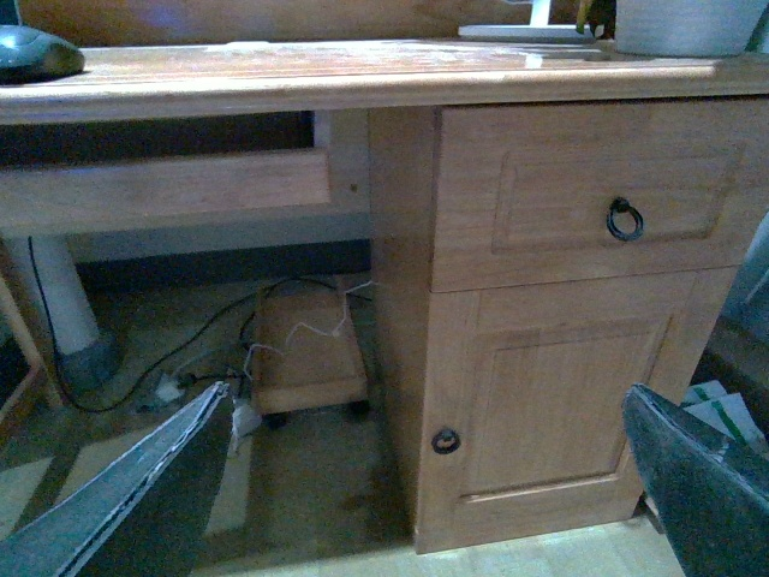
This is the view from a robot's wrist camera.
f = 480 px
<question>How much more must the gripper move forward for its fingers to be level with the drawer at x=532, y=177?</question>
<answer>Roughly 0.392 meters.</answer>
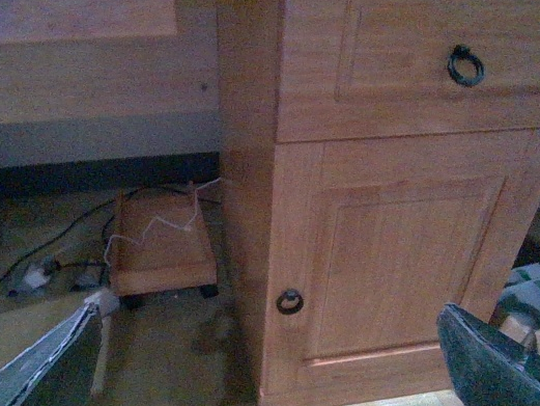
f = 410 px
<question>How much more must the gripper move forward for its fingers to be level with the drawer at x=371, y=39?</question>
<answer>Roughly 0.392 meters.</answer>
